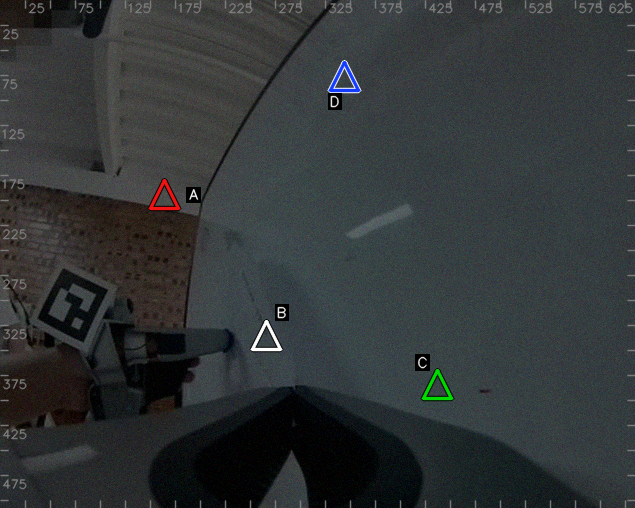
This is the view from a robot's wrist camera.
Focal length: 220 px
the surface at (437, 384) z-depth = 0.078m.
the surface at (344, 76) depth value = 0.179m.
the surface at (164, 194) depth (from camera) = 1.671m.
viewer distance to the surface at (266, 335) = 0.182m.
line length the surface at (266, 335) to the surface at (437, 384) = 0.142m.
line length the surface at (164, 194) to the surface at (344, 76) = 2.043m.
